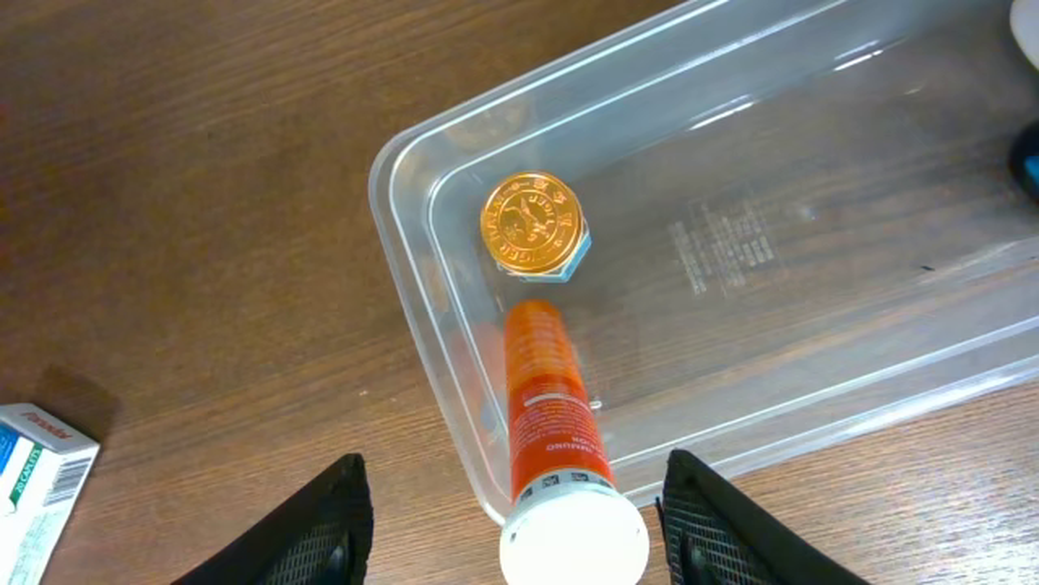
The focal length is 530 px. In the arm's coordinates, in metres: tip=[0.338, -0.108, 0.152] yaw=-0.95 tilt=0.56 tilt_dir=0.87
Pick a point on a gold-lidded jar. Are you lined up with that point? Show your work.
Gold-lidded jar: at (531, 218)
Where the gripper would land: (543, 435)
Offset right in the image ≈ -0.010 m
Offset up in the image ≈ 0.071 m
Image right, in the arm's axes = (cos(yaw), sin(yaw)) = (cos(-0.95), sin(-0.95)) = (0.582, -0.813)
Image up, in the arm's axes = (-sin(yaw), cos(yaw)) = (0.813, 0.582)
Move = offset right · image right + offset up · image up = -0.010 · (0.582, -0.813) + 0.071 · (0.813, 0.582) = (0.052, 0.049) m
Target = tip + move = (0.338, -0.108) + (0.052, 0.049) = (0.390, -0.059) m
Distance to move = √(0.052² + 0.049²) = 0.071 m
Lined up (within 0.02 m)? 0.071 ≥ 0.02, so no
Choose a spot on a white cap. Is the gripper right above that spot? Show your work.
White cap: at (575, 535)
Where the gripper would land: (543, 435)
Offset right in the image ≈ 0.009 m
Offset up in the image ≈ -0.018 m
Image right, in the arm's axes = (cos(yaw), sin(yaw)) = (cos(-0.95), sin(-0.95)) = (0.582, -0.813)
Image up, in the arm's axes = (-sin(yaw), cos(yaw)) = (0.813, 0.582)
Move = offset right · image right + offset up · image up = 0.009 · (0.582, -0.813) + (-0.018) · (0.813, 0.582) = (-0.009, -0.018) m
Target = tip + move = (0.338, -0.108) + (-0.009, -0.018) = (0.329, -0.126) m
Distance to move = √((-0.009)² + (-0.018)²) = 0.02012 m
Lined up (within 0.02 m)? 0.02012 ≥ 0.02, so no
